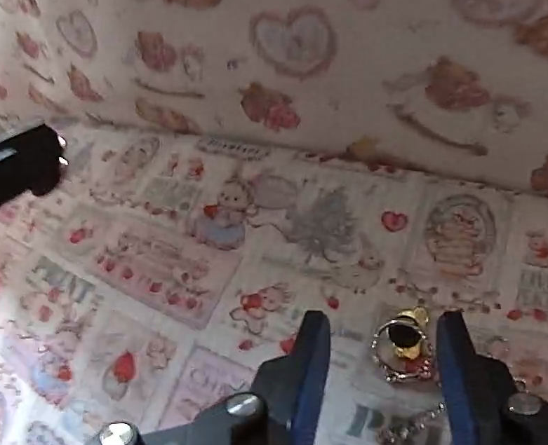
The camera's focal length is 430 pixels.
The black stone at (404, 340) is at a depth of 13 centimeters.
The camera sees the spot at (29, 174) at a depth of 12 centimeters.
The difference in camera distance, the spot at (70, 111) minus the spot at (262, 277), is 11 centimeters.
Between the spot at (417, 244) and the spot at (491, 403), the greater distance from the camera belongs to the spot at (417, 244).
